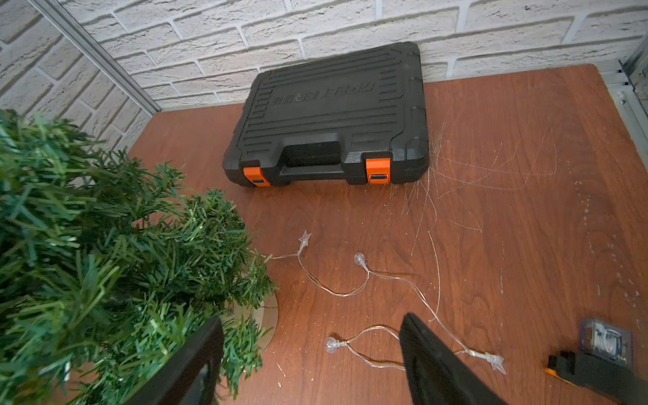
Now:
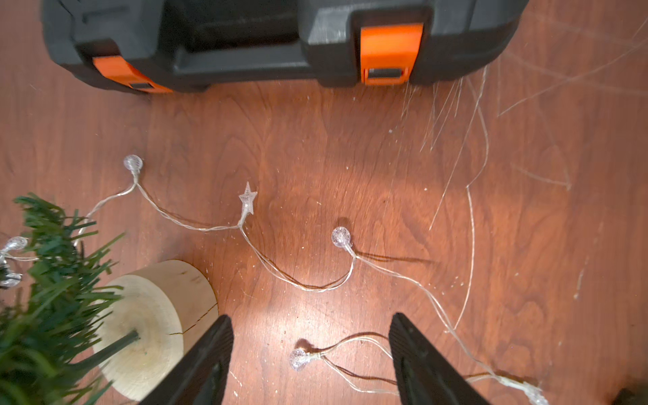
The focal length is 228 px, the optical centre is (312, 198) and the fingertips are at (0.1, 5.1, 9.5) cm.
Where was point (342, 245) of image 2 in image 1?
[360, 262]
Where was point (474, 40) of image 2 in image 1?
[410, 163]
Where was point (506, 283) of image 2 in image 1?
[460, 285]
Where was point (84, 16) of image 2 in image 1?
[247, 152]
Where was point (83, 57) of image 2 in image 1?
[240, 167]
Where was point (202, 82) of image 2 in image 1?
[289, 180]
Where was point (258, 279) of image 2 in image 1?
[305, 291]
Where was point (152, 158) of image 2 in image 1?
[248, 219]
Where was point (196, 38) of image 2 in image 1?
[290, 162]
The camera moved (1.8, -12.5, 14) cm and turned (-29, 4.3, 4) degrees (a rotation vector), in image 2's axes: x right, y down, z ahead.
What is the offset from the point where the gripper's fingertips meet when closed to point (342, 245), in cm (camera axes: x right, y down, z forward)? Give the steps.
Same point in image 1: (360, 262)
Lens distortion: small
With the camera's turn undone = (360, 262) rotated by (29, -4.3, -4) degrees = (342, 141)
Parallax in y = 141 - 245 = -104 px
Pixels from centre = 141 - 198 = -57 px
Depth = (focal length * move down - pixels from centre * move ahead) / parallax = (228 * (-12.5) - (-57) * 14) / (-104) = (-2850 - (-798)) / (-104) = -2052 / (-104) = 19.7 cm
Right of the camera ≈ 2.6 cm
Down from the camera ≈ 3.7 cm
From the fingertips = (right, down, depth) - fingertips = (2.6, 3.7, 19.7) - (0.1, 5.1, 9.5) = (2.5, -1.4, 10.2) cm
Between the fingers? no
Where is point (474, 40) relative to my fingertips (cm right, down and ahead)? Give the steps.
Same point in image 1: (410, 163)
Lens distortion: small
With the camera's turn undone = (410, 163) rotated by (29, -4.3, -4) degrees = (404, 17)
Parallax in x = 404 - 474 = -70 px
Pixels from centre = 404 - 312 = 92 px
Depth = (focal length * move right - pixels from centre * move ahead) / parallax = (228 * 1.8 - 92 * 14) / (-70) = (410.4 - 1288) / (-70) = -877.6 / (-70) = 12.5 cm
Right of the camera ≈ 8.9 cm
Down from the camera ≈ -8.1 cm
From the fingertips = (right, down, depth) - fingertips = (8.9, -8.1, 12.5) - (0.1, 5.1, 9.5) = (8.8, -13.2, 3.0) cm
Between the fingers? no
